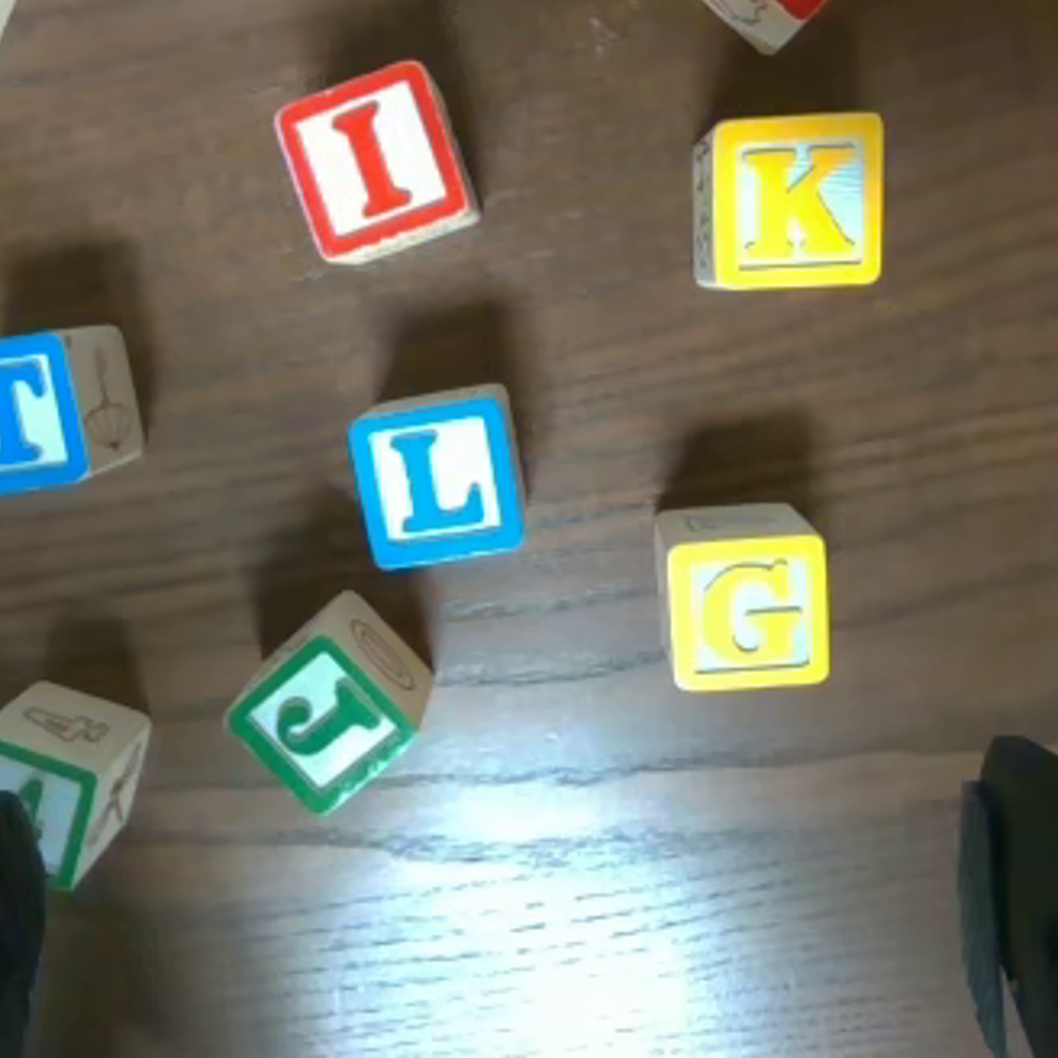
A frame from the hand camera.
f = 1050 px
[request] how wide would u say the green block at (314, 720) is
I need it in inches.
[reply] about 1.2 inches
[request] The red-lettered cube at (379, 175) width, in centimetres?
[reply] about 3.1 centimetres
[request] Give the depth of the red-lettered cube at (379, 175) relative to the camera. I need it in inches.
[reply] about 7.7 inches
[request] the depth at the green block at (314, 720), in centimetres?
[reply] about 21.5 centimetres
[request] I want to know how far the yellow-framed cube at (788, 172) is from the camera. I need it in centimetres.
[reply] about 18.8 centimetres
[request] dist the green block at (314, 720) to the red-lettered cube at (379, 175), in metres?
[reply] about 0.109 metres
